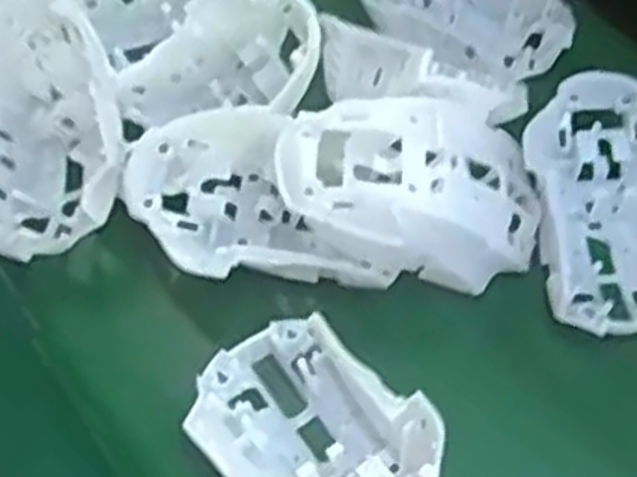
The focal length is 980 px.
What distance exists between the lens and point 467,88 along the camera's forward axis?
0.391m

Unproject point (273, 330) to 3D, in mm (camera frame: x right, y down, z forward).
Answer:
(-17, 36, 388)

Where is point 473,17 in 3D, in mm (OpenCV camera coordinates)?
(78, -110, 494)

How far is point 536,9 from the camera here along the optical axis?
468mm

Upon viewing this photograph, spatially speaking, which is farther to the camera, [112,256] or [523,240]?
[112,256]

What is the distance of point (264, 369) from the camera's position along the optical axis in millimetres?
398

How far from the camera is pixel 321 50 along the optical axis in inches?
17.15

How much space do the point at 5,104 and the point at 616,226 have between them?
0.876 ft

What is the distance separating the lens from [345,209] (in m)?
0.369

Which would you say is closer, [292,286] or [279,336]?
[279,336]

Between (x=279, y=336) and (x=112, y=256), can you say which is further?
(x=112, y=256)

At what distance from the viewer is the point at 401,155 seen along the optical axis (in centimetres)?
37.2

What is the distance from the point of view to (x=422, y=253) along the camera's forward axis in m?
0.377

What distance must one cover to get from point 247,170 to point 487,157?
10.2 cm

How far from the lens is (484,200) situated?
385mm

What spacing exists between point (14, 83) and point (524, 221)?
0.743 ft

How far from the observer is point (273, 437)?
0.376 meters

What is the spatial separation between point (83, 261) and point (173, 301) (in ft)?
0.134

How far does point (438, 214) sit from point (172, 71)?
0.529 feet

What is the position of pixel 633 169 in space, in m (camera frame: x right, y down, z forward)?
(0.136, -0.031, 0.415)
